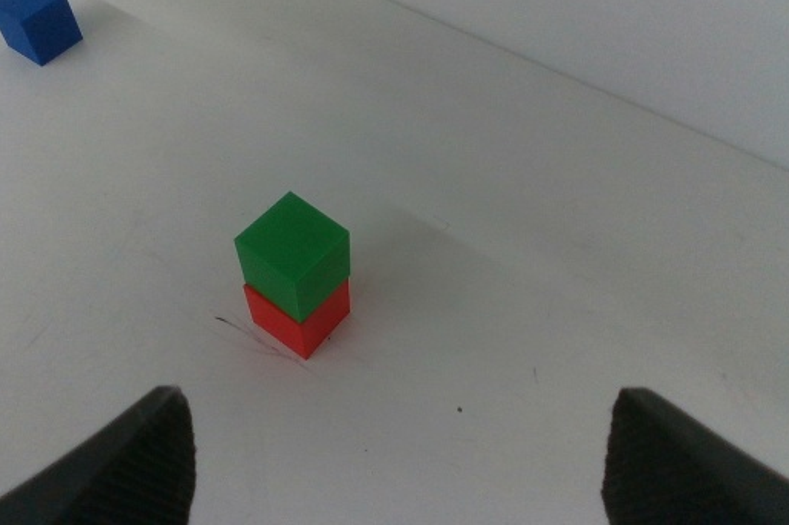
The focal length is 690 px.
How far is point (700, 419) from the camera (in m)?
0.47
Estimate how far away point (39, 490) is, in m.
0.08
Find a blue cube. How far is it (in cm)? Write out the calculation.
Position in the image: (34, 17)
Edge pixels: (4, 38), (66, 1)
Span in the image = √((66 − 4)² + (38 − 1)²) = 72 px
Physical span ≈ 6.7 cm
Depth = focal length × physical span ÷ span in the image = 690 × 6.7 ÷ 72 = 64.2 cm
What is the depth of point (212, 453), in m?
0.45
